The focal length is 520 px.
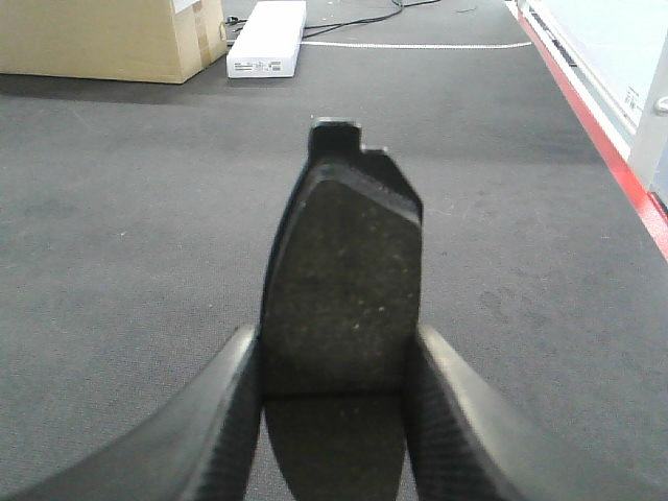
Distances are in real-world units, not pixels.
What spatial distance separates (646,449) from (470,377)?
1.166 ft

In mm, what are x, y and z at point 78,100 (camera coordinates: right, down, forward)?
(-489, -257, 998)

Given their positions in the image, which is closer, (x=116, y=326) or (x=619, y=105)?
(x=116, y=326)

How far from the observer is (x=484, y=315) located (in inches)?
19.07

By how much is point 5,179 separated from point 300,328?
2.527 ft

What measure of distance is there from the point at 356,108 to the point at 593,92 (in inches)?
17.01

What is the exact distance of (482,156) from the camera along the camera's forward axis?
0.768m

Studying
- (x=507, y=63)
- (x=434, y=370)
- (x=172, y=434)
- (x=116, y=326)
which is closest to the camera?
(x=172, y=434)

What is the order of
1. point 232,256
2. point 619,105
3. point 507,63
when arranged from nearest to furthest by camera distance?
1. point 232,256
2. point 619,105
3. point 507,63

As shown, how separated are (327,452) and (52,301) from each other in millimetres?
476

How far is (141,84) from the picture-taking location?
1.073m

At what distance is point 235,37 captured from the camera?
1381 mm

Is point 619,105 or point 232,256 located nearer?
point 232,256

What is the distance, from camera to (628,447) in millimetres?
370

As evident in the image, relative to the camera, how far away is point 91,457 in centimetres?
7.4

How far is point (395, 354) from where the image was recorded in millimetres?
124

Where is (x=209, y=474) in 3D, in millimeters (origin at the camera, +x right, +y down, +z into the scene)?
(-17, 33, 71)

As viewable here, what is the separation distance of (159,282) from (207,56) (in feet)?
2.510

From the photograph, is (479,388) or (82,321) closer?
(479,388)

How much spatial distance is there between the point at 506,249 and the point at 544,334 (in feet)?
0.423

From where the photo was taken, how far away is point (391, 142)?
81.1 centimetres

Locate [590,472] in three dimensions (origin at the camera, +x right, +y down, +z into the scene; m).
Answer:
(0.034, 0.032, 0.069)

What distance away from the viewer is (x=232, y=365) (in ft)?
0.341
